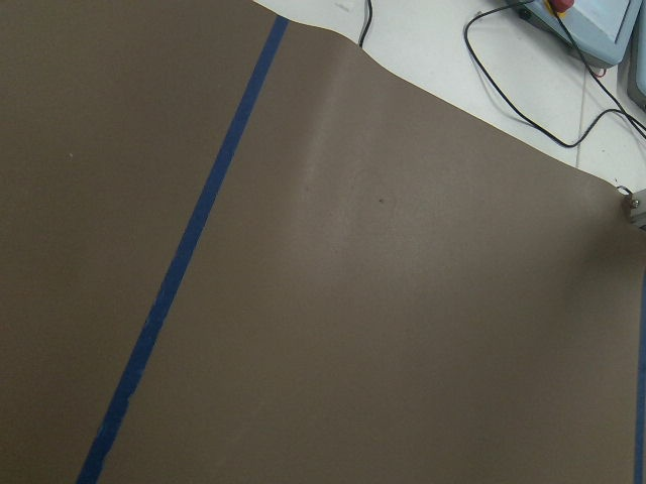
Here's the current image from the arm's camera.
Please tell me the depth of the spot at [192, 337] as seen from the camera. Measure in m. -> About 0.285 m
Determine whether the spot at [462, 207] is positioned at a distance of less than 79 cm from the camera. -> Yes
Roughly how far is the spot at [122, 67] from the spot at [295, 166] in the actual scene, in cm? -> About 13.3 cm
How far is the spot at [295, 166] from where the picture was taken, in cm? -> About 34.1 cm
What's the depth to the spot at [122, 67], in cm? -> About 31.5 cm
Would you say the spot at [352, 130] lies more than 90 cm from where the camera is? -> No
